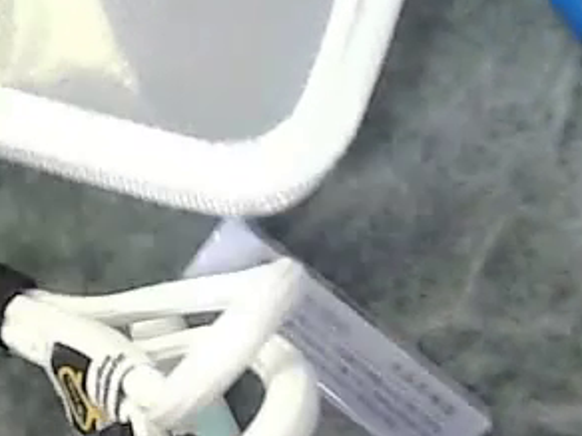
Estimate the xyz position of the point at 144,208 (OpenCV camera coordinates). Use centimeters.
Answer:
(-3.0, -0.2, 18.5)

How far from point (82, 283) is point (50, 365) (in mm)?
41

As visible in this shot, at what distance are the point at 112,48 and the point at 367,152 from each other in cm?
5.9

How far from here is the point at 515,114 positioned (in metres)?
0.176

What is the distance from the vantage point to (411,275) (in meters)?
0.174

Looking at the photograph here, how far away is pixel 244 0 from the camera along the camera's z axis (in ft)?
0.622

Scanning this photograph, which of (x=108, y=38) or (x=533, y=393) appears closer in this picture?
(x=533, y=393)

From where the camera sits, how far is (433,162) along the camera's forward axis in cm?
17.7

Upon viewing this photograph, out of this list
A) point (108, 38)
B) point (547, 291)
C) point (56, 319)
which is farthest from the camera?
point (108, 38)

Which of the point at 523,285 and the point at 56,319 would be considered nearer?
the point at 56,319

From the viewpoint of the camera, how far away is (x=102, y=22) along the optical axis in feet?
0.636

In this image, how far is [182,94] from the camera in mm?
188

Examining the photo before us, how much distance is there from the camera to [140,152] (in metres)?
0.162

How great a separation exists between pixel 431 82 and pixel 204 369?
0.269 feet

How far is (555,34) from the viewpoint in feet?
0.585

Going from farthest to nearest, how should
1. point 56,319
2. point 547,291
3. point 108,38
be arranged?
point 108,38, point 547,291, point 56,319

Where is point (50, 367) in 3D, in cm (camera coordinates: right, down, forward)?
(-4.0, 2.5, 14.5)

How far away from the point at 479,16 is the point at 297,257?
57 millimetres

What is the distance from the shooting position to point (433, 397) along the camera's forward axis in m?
0.169

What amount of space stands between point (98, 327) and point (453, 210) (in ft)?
0.235

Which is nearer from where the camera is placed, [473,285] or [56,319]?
[56,319]

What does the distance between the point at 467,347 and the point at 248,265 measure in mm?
44

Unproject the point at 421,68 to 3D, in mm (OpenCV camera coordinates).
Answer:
(25, -29, 181)
